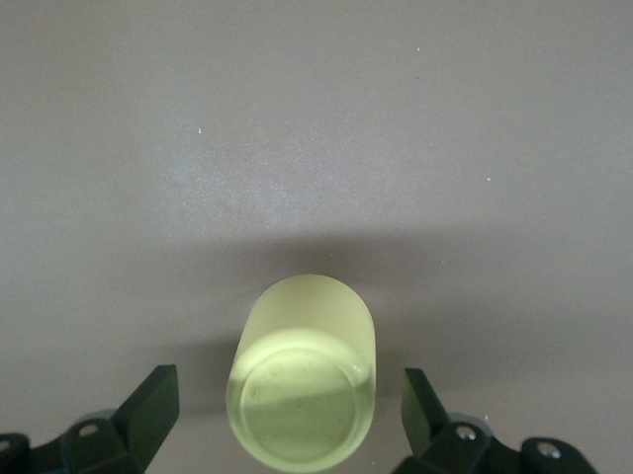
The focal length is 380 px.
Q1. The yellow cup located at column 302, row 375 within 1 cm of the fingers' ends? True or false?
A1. False

